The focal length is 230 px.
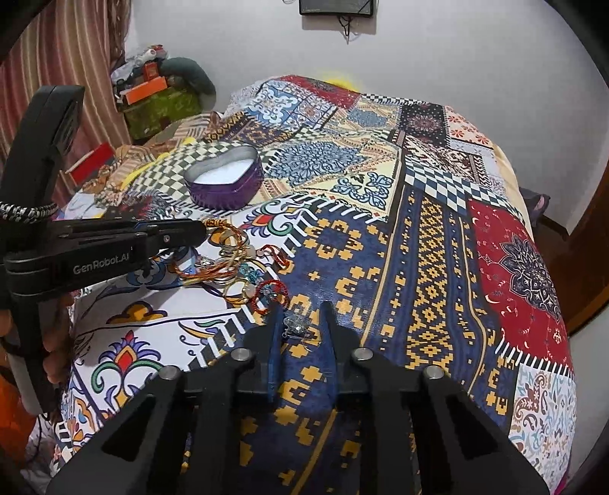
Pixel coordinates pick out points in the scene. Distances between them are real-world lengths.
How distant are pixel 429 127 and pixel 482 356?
63.1 cm

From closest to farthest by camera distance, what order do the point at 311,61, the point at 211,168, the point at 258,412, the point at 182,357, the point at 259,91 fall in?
the point at 258,412
the point at 182,357
the point at 211,168
the point at 259,91
the point at 311,61

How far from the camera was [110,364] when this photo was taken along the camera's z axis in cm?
8.2

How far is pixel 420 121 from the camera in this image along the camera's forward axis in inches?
20.77

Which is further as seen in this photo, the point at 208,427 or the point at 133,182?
the point at 133,182

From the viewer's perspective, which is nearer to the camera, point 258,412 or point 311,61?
point 258,412

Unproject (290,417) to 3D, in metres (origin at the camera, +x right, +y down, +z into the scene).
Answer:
(-0.002, 0.063, 0.073)

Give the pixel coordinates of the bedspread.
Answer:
(438, 229)

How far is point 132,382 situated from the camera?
78 mm

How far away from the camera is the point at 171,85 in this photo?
110.1 centimetres

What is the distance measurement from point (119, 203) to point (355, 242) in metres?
0.42

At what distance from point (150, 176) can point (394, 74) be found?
4.340 feet

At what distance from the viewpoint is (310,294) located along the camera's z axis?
0.435 ft

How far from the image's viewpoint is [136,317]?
11.3 cm

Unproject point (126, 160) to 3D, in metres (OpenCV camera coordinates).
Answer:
(-0.706, -0.382, 0.737)

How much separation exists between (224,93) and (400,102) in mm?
1331

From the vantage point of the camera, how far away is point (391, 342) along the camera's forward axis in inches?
4.19

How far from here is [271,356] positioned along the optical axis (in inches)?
3.12
